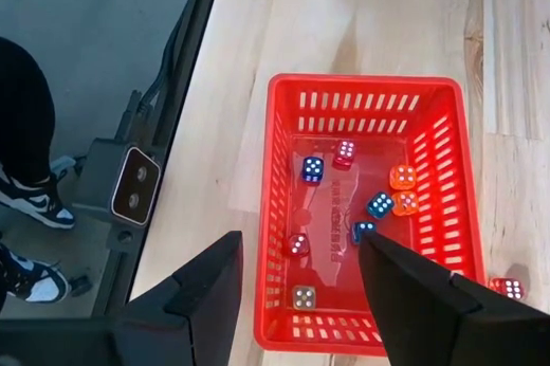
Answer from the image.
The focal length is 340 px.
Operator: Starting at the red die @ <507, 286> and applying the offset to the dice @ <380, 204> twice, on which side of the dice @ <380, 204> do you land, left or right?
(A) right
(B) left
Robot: B
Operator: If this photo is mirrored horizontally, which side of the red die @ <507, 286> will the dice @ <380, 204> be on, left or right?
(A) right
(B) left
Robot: A
